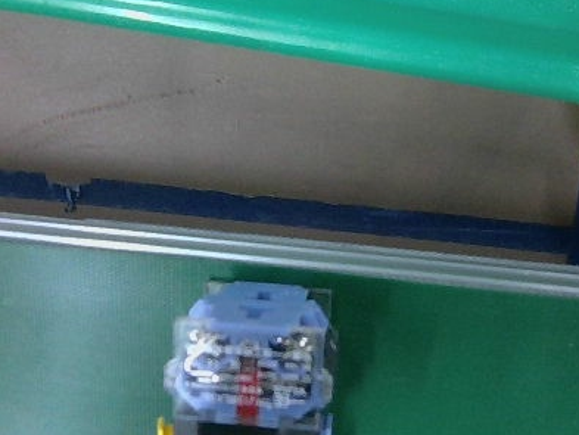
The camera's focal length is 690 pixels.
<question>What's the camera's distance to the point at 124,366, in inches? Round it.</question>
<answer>7 in</answer>
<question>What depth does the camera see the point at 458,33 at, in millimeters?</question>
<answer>201 mm</answer>
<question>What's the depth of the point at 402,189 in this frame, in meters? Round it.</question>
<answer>0.23 m</answer>
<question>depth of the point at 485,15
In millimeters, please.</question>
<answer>212 mm</answer>
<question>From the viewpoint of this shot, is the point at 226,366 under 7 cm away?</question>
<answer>no</answer>
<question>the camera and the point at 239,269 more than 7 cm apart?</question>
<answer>yes</answer>
